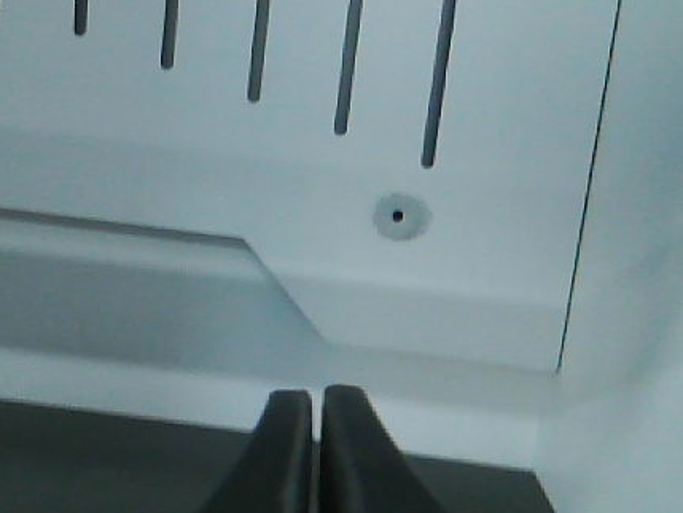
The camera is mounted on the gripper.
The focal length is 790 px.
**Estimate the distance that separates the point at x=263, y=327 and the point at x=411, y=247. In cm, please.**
20 centimetres

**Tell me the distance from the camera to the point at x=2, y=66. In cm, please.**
85 centimetres

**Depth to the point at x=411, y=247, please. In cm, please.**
86 centimetres

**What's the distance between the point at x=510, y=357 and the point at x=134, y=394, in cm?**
44 centimetres

